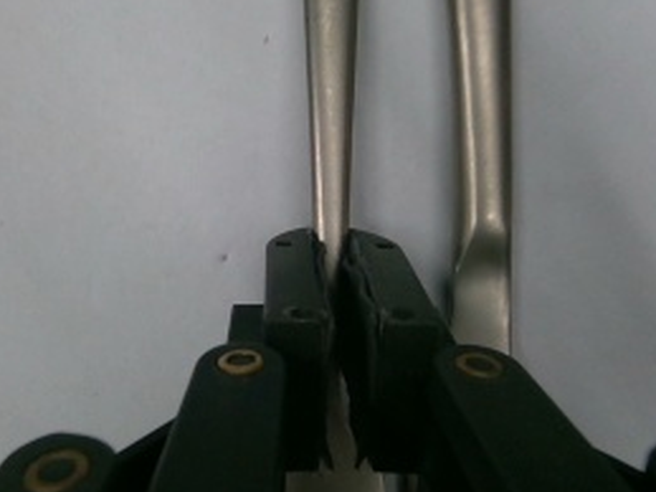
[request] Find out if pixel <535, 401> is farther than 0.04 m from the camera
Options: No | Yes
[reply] Yes
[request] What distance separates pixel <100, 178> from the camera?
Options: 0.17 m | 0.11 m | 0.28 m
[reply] 0.11 m
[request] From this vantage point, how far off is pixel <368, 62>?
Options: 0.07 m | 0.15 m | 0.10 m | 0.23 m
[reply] 0.10 m
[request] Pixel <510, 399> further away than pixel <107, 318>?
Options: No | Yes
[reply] No
